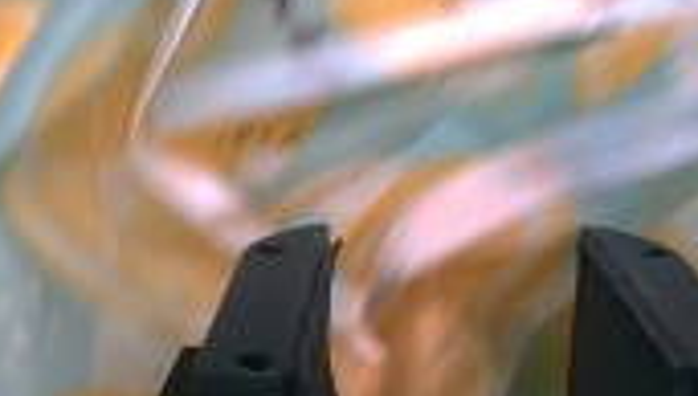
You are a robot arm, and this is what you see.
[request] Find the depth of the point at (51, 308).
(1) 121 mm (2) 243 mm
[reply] 1
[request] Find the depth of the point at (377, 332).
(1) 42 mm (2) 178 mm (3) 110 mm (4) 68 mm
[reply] 3
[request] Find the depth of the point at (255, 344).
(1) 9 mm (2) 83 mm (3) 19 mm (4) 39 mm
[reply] 2
